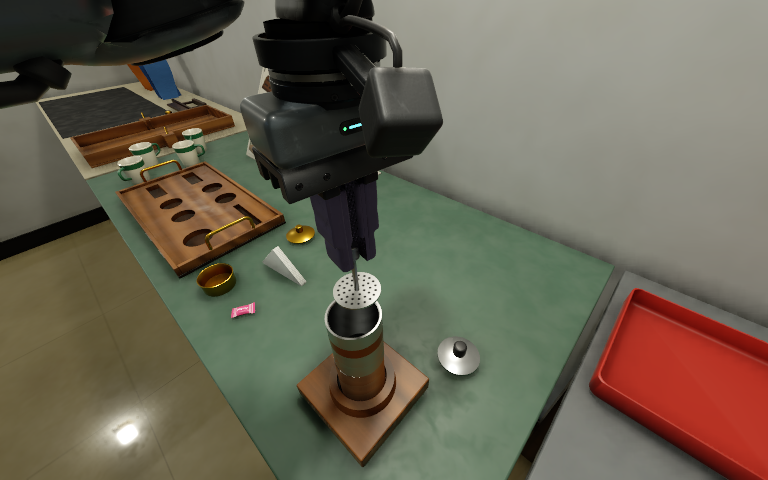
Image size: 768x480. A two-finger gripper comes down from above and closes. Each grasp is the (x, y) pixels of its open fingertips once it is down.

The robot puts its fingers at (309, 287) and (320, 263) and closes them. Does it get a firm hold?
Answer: No

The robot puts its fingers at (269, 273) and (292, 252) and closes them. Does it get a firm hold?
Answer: Yes

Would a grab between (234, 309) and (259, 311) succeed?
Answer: No

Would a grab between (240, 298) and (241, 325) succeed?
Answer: Yes

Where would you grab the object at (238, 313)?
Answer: [[226, 321], [262, 303]]

